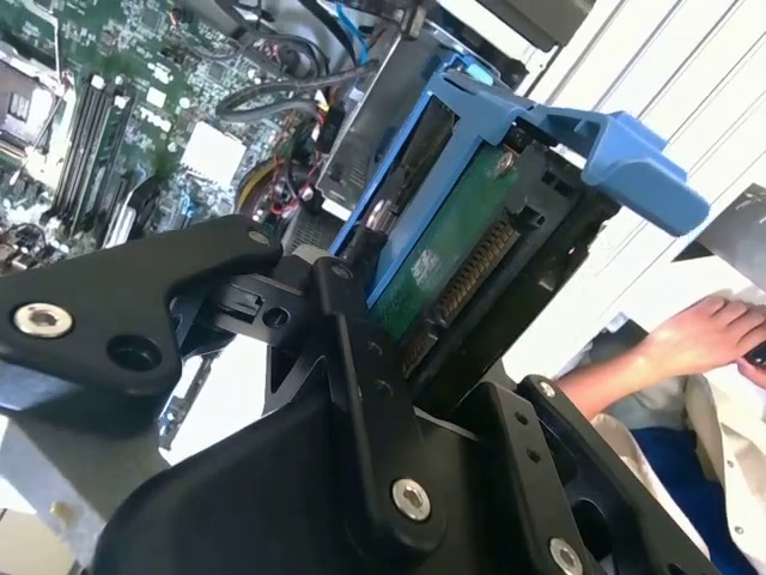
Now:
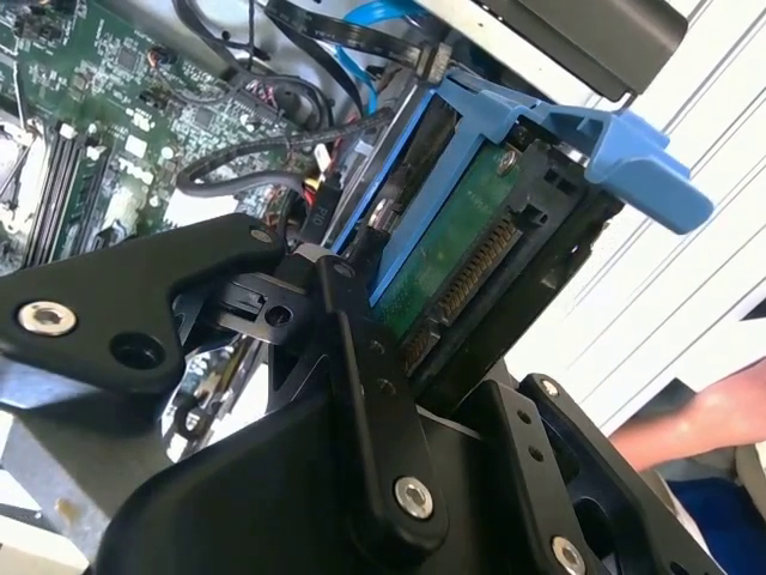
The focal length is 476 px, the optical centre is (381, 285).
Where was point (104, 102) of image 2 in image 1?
[129, 57]
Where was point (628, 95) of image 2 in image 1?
[556, 47]
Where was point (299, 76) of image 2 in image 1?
[299, 35]
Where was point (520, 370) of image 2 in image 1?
hidden
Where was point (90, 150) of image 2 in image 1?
[118, 99]
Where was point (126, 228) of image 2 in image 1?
[147, 170]
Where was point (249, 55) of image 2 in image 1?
[257, 17]
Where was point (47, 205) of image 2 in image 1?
[76, 150]
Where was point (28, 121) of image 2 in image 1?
[62, 73]
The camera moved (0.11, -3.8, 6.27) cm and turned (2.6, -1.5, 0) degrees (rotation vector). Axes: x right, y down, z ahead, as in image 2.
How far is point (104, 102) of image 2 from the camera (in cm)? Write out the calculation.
Match in image 1: (129, 57)
Lens distortion: small
Corrected for the turn = (129, 57) rotated by (-2.6, 1.5, 0) degrees = (150, 86)
Parallax in x = 150 − 104 = 46 px
Pixels from centre = 150 − 381 = -231 px
Depth = (focal length × move right − pixels from centre × move ahead) ÷ parallax = (476 × 0.11 − (-231) × 6.27) ÷ 46 = (52.36 − (-1448.37)) ÷ 46 = 1500.73 ÷ 46 = 32.6 cm
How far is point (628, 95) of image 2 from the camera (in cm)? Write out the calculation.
Match in image 1: (556, 47)
Lens distortion: small
Corrected for the turn = (556, 47) rotated by (-2.6, 1.5, 0) degrees = (566, 71)
Parallax in x = 566 − 628 = -62 px
Pixels from centre = 566 − 381 = 185 px
Depth = (focal length × move right − pixels from centre × move ahead) ÷ parallax = (476 × 0.11 − 185 × 6.27) ÷ (-62) = (52.36 − 1159.95) ÷ (-62) = -1107.59 ÷ (-62) = 17.9 cm
